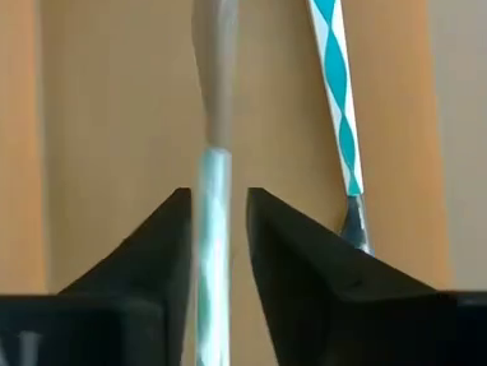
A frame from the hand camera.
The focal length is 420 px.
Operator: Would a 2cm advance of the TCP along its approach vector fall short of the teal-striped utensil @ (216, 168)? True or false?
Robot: true
